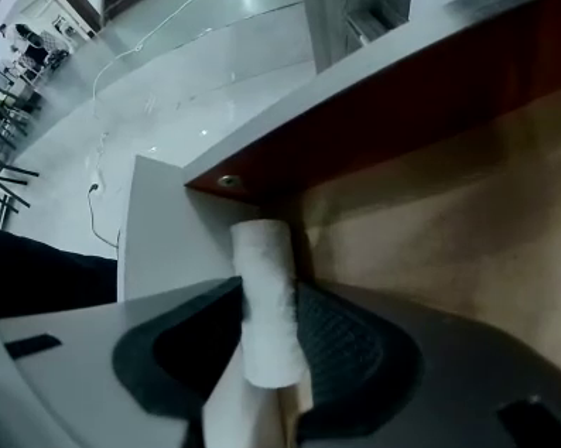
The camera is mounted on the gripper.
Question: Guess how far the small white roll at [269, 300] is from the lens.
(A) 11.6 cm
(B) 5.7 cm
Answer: A

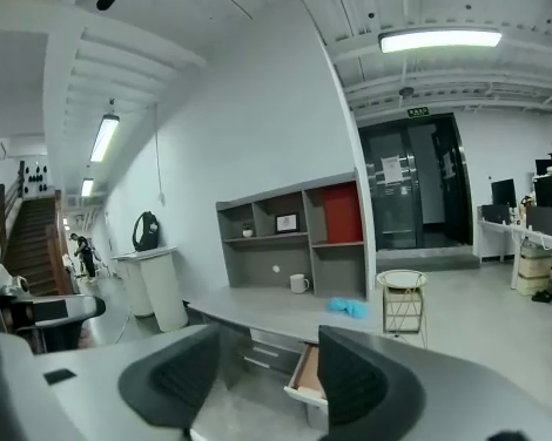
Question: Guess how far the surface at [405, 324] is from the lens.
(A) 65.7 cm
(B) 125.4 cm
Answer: B

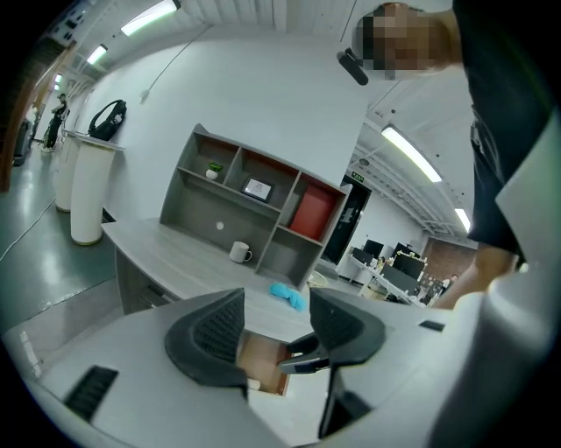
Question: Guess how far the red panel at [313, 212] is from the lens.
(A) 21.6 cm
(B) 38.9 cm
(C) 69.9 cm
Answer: C

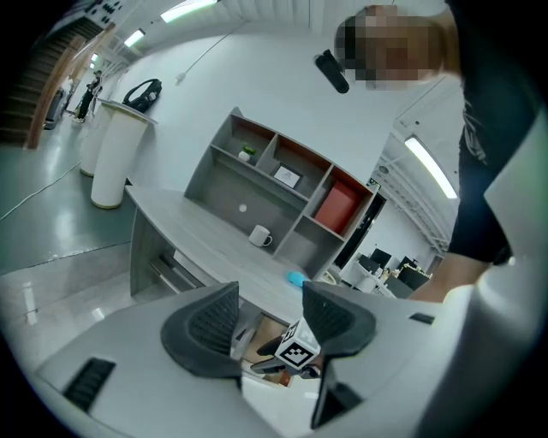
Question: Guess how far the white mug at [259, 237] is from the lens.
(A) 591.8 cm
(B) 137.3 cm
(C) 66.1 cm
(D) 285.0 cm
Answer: C

